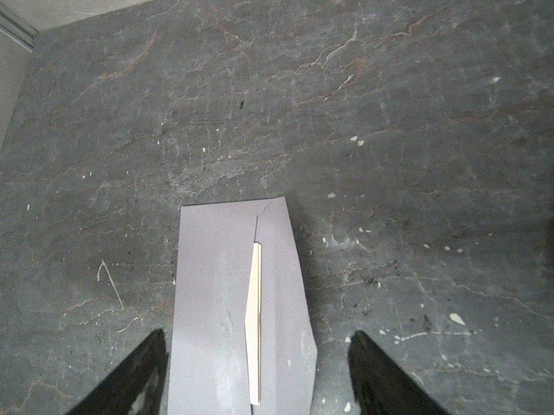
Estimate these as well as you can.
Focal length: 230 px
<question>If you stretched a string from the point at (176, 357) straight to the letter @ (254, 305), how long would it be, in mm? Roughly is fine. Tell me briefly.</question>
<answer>roughly 99 mm</answer>
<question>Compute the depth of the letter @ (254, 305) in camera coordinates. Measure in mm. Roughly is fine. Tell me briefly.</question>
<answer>I'd estimate 218 mm.</answer>
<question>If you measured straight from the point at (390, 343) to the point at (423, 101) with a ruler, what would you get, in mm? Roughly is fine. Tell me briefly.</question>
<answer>Somewhere around 189 mm.</answer>
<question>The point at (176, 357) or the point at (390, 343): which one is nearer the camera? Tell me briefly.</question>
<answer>That would be the point at (390, 343).</answer>
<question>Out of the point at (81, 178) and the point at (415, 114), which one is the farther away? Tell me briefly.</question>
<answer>The farther one is the point at (81, 178).</answer>
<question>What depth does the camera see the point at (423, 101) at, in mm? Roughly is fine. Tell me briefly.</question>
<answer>212 mm from the camera.</answer>
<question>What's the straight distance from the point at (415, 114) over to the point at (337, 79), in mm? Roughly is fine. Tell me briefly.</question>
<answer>About 78 mm.</answer>
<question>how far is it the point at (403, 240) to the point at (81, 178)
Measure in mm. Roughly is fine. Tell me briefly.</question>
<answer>The distance is about 412 mm.</answer>
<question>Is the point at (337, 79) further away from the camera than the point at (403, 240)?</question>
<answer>Yes</answer>
